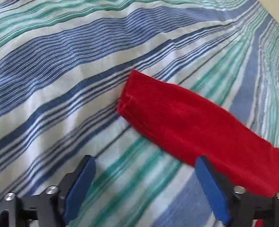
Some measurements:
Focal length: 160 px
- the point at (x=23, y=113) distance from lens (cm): 9.9
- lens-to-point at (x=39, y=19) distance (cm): 12.7
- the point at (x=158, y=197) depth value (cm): 12.5
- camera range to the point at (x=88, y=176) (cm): 9.2
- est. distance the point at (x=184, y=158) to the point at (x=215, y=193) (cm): 7.3
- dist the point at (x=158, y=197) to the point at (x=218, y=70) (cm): 21.8
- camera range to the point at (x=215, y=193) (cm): 7.4
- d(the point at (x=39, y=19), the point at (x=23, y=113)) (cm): 10.7
